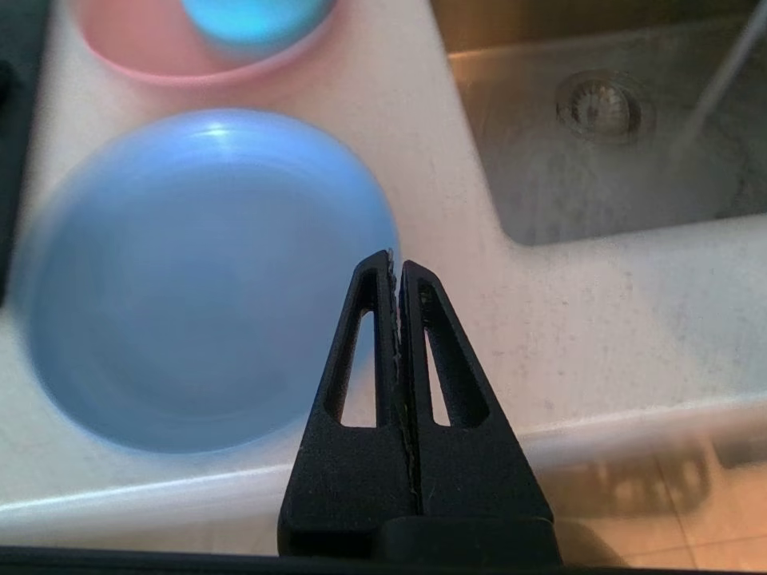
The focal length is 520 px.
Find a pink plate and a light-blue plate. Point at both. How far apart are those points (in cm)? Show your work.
Pink plate: at (141, 37), depth ≈ 38.1 cm
Light-blue plate: at (195, 246), depth ≈ 30.6 cm
Offset across the image ≈ 17.3 cm
Depth offset = 38.1 - 30.6 = 7.5 cm
Distance = sqrt(offset across the image^2 + depth offset^2) = sqrt(17.3^2 + 7.5^2) = 18.9 cm
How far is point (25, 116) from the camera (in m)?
0.354
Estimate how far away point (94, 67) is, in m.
0.375
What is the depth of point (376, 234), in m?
0.285
